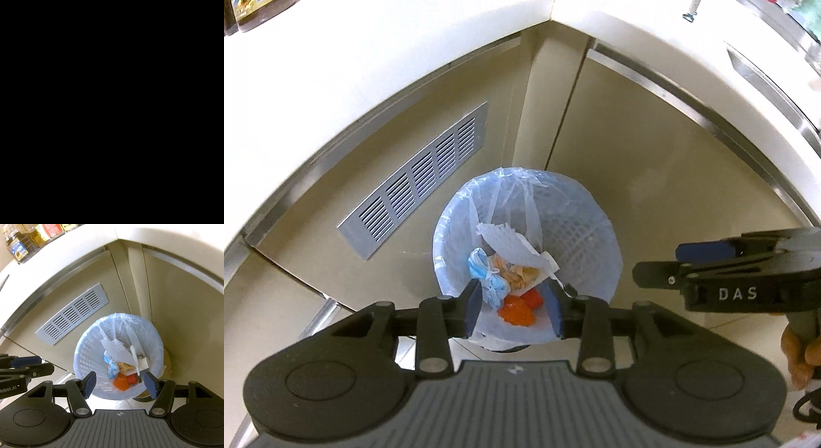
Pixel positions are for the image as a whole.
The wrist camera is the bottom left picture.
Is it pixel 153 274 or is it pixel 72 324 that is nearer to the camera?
pixel 153 274

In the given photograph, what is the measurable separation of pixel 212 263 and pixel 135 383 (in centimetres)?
42.5

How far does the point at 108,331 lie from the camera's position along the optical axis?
41.9 centimetres

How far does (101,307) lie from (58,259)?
0.682ft

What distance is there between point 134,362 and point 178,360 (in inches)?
7.34

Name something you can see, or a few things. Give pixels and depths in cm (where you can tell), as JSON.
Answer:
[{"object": "white foam net sleeve", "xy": [117, 350]}, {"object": "pale blue plastic bag", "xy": [120, 320], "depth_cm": 38.4}, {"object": "crumpled blue face mask", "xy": [112, 368], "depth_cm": 43.8}, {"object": "white toothbrush", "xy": [136, 361]}, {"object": "grey vent grille", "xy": [72, 316], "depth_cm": 35.7}]

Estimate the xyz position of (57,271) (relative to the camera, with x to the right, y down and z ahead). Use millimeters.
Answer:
(-115, -135, 229)

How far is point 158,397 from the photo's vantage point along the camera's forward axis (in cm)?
6.6

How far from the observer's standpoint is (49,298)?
0.921ft

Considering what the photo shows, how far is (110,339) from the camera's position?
0.440 meters

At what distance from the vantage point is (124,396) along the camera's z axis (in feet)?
0.897

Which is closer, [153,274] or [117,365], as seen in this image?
[153,274]

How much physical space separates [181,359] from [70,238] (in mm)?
516

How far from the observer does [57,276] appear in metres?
0.249

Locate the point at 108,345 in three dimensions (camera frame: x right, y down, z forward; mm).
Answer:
(-10, 32, 418)

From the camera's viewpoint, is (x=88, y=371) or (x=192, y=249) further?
(x=88, y=371)

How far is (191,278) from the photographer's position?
0.561 ft

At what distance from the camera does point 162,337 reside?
1.528ft
